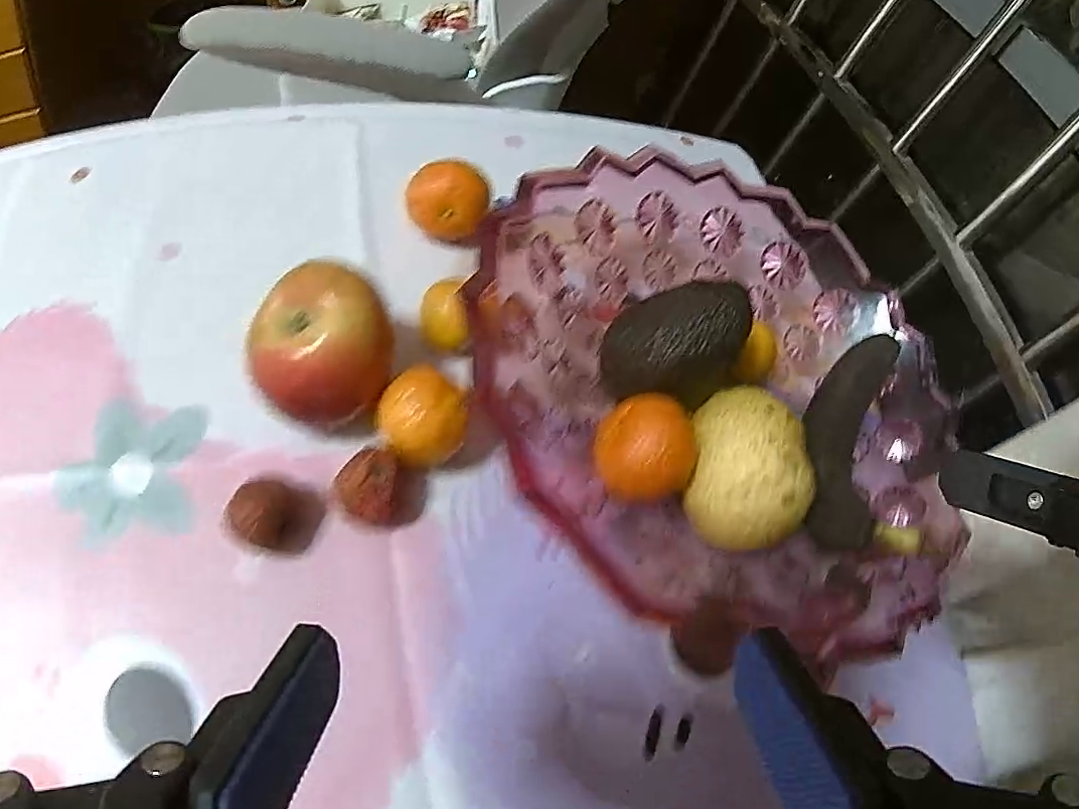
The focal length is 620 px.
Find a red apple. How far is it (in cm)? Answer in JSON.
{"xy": [322, 329], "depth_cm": 22.5}
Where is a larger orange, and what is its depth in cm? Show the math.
Location: (646, 452)
Edge pixels: (631, 396), (657, 500)
Span in the image = √((657 − 631)² + (500 − 396)²) = 107 px
Physical span ≈ 4.4 cm
Distance = focal length × physical span / span in the image = 620 × 4.4 / 107 = 25.5 cm
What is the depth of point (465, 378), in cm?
29.7
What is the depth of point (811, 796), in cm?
7.7
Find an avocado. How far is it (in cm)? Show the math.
Location: (674, 343)
Edge pixels: (606, 332), (741, 349)
Span in the image = √((741 − 606)² + (349 − 332)²) = 136 px
Physical span ≈ 6.1 cm
Distance = focal length × physical span / span in the image = 620 × 6.1 / 136 = 27.8 cm
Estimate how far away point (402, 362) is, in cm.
29.0
